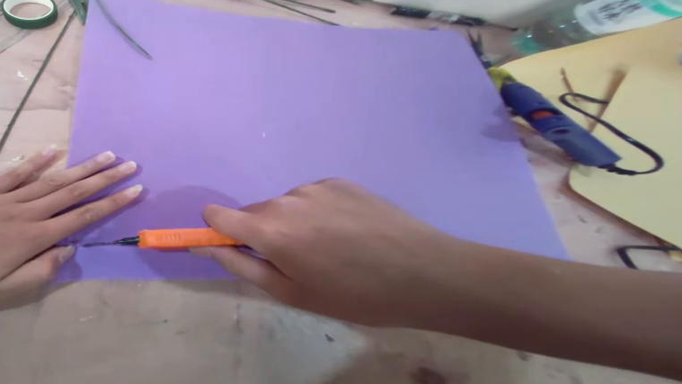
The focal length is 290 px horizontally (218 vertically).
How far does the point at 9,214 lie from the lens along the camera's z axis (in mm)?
112

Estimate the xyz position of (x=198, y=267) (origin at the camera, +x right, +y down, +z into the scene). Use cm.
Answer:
(-8.8, 8.0, 21.3)

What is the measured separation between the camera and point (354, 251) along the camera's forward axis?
0.571ft

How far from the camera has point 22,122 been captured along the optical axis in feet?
0.471

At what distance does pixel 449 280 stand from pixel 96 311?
7.56 inches

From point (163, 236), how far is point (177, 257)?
46mm

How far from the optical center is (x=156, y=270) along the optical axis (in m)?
0.193

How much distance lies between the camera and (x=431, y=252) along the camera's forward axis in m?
0.191

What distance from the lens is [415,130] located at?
1.289 feet

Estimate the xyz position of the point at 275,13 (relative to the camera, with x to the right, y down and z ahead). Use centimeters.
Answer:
(-4.9, -27.7, 34.7)

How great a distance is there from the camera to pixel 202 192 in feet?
0.773

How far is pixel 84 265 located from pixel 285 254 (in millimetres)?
135

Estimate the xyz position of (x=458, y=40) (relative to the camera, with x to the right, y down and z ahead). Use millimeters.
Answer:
(130, -246, 486)

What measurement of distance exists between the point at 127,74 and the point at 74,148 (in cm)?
10.8

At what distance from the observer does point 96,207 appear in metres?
0.161

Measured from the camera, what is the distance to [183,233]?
17.3 centimetres

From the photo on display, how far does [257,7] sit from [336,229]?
0.356 m

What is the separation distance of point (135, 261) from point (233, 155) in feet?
0.479
